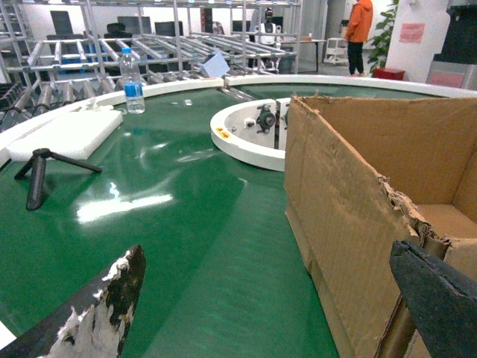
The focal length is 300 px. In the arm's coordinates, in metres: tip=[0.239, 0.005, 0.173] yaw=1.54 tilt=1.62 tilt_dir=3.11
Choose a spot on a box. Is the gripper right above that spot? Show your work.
Box: at (350, 186)
Where the gripper would land: below the picture
Offset right in the picture ≈ 0.078 m
Offset up in the picture ≈ 0.136 m
Picture right, in the arm's axes = (cos(yaw), sin(yaw)) = (cos(1.54), sin(1.54)) = (0.031, 1.000)
Picture up, in the arm's axes = (-sin(yaw), cos(yaw)) = (-1.000, 0.031)
Move = offset right × picture right + offset up × picture up = 0.078 × (0.031, 1.000) + 0.136 × (-1.000, 0.031) = (-0.134, 0.082) m
Goal = tip + move = (0.239, 0.005) + (-0.134, 0.082) = (0.105, 0.087) m
Distance to move = √((-0.134)² + 0.082²) = 0.157 m
Lined up (within 0.02 m)? 0.157 ≥ 0.02, so no
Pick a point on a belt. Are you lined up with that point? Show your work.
Belt: at (185, 224)
Where the gripper would land: below the picture
Offset right in the picture ≈ -0.104 m
Offset up in the picture ≈ 0.334 m
Picture right, in the arm's axes = (cos(yaw), sin(yaw)) = (cos(1.54), sin(1.54)) = (0.031, 1.000)
Picture up, in the arm's axes = (-sin(yaw), cos(yaw)) = (-1.000, 0.031)
Move = offset right × picture right + offset up × picture up = -0.104 × (0.031, 1.000) + 0.334 × (-1.000, 0.031) = (-0.337, -0.094) m
Goal = tip + move = (0.239, 0.005) + (-0.337, -0.094) = (-0.098, -0.089) m
Distance to move = √((-0.337)² + (-0.094)²) = 0.350 m
Lined up (within 0.02 m)? 0.350 ≥ 0.02, so no
